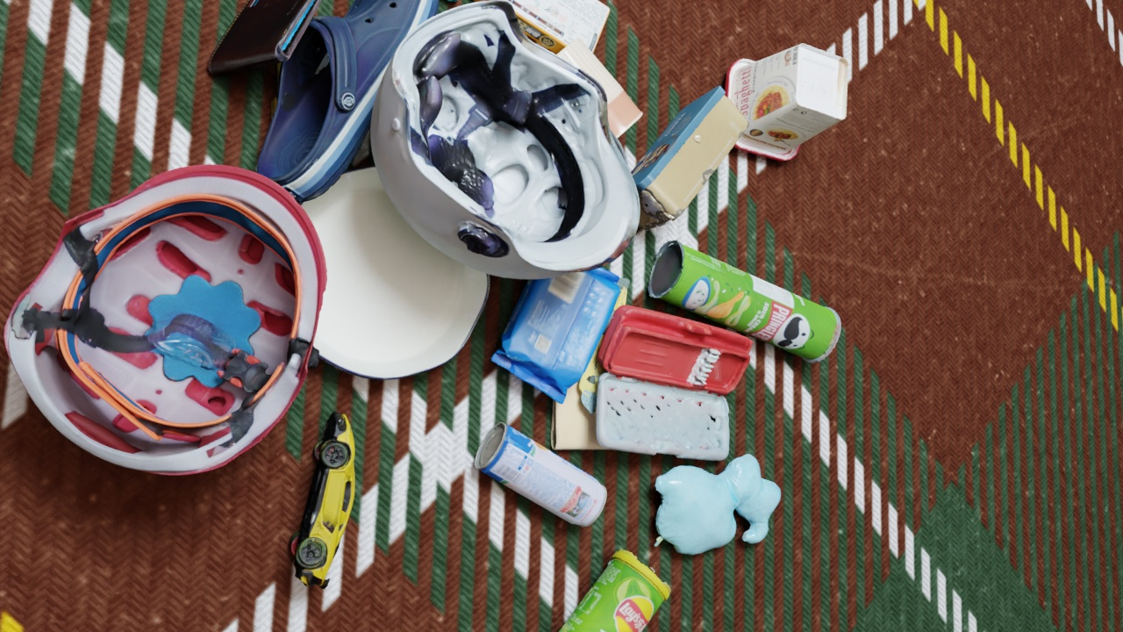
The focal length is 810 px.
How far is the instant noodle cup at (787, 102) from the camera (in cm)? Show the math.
Opposite edges: (725, 89), (848, 89)
Physical size parallel to the image plane ≈ 14.8 cm
Size in pixels = 848 - 725 = 123 px
Depth = focal length * physical size / size in pixels = 810 * 14.8 / 123 = 97.5 cm
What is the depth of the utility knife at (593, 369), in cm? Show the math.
Opposite edges: (623, 278), (584, 408)
Physical size parallel to the image plane ≈ 14.8 cm
Size in pixels = sqrt((623 - 584)^2 + (408 - 278)^2) = 136 px
Depth = focal length * physical size / size in pixels = 810 * 14.8 / 136 = 88.1 cm
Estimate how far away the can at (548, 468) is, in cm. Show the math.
Opposite edges: (481, 440), (601, 512)
Physical size parallel to the image plane ≈ 14.3 cm
Size in pixels = sqrt((601 - 481)^2 + (512 - 440)^2) = 140 px
Depth = focal length * physical size / size in pixels = 810 * 14.3 / 140 = 82.7 cm
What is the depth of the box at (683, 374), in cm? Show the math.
Opposite edges: (598, 350), (738, 382)
Physical size parallel to the image plane ≈ 15.9 cm
Size in pixels = sqrt((738 - 598)^2 + (382 - 350)^2) = 144 px
Depth = focal length * physical size / size in pixels = 810 * 15.9 / 144 = 89.4 cm
